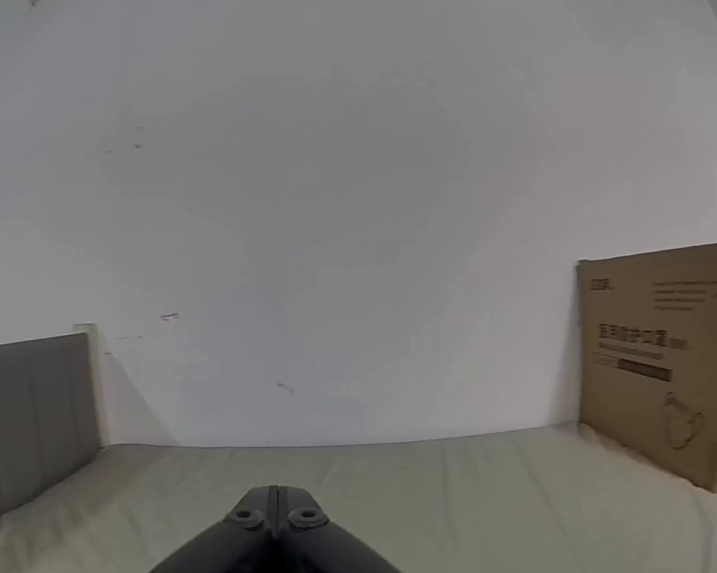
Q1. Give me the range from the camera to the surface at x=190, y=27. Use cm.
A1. ~113.1 cm

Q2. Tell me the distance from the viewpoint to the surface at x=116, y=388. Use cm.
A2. ~107.5 cm

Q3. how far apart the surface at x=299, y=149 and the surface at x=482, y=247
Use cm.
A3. ~60.3 cm

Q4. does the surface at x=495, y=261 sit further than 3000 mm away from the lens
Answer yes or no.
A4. No

